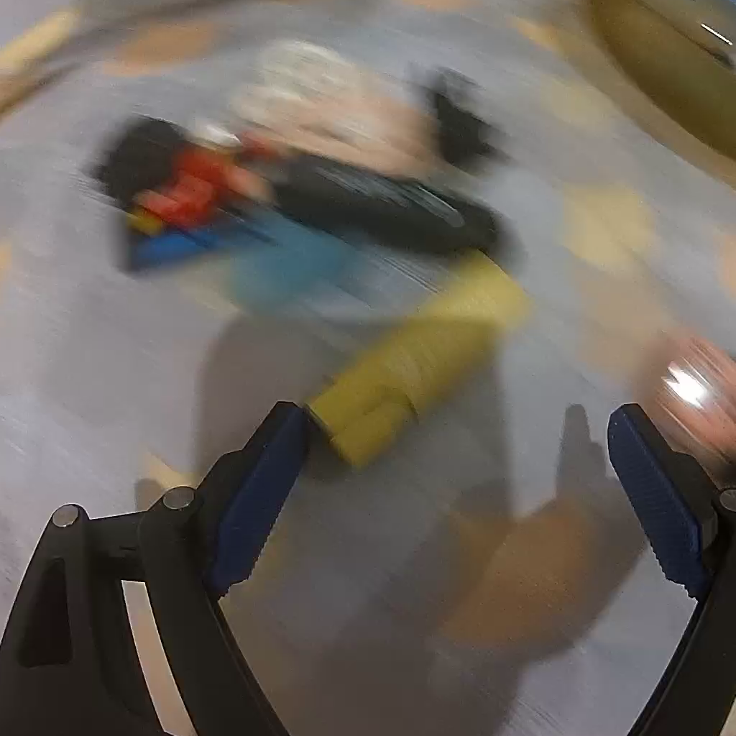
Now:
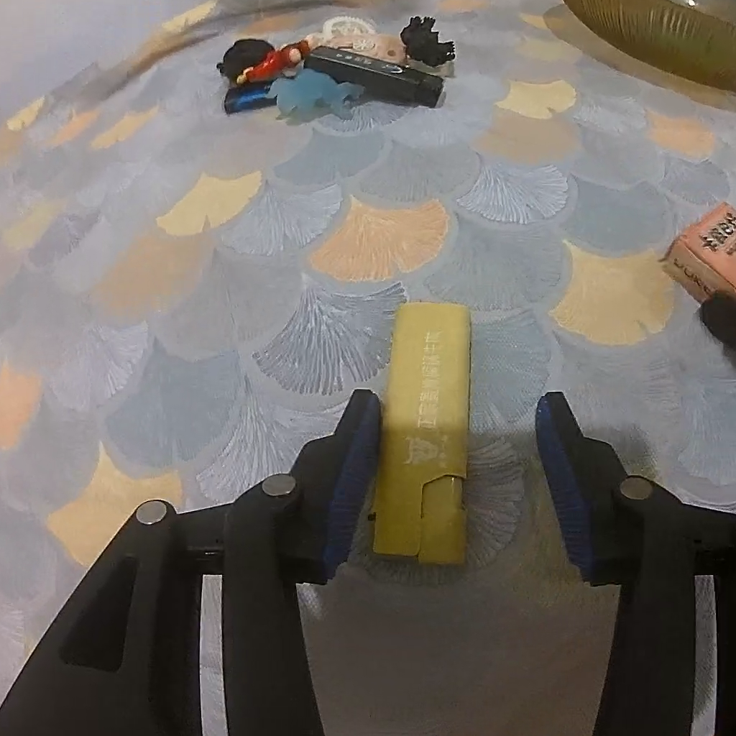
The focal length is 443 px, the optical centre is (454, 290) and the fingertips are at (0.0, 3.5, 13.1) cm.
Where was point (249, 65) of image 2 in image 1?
[157, 178]
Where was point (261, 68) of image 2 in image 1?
[184, 196]
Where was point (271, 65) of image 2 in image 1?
[201, 191]
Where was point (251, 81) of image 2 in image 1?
[168, 220]
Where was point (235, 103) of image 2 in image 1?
[139, 254]
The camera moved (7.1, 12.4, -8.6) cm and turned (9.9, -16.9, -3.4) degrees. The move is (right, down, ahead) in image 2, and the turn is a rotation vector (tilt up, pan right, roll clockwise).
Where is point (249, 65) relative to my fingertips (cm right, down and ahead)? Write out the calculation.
Match in image 1: (157, 178)
Lens distortion: too large to triangulate
Depth by eye ~ 22.3 cm
Right of the camera ~ -12.5 cm
Down from the camera ~ -13.7 cm
Offset = (right, down, depth) - fingertips = (-12.5, -13.7, 22.3) - (0.0, 3.5, 13.1) = (-12.5, -17.2, 9.2) cm
Between the fingers? no
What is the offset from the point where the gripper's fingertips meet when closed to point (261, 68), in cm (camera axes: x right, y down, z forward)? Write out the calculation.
Match in image 1: (184, 196)
Lens distortion: too large to triangulate
Depth by eye ~ 21.9 cm
Right of the camera ~ -11.3 cm
Down from the camera ~ -13.0 cm
Offset = (right, down, depth) - fingertips = (-11.3, -13.0, 21.9) - (0.0, 3.5, 13.1) = (-11.3, -16.5, 8.8) cm
Between the fingers? no
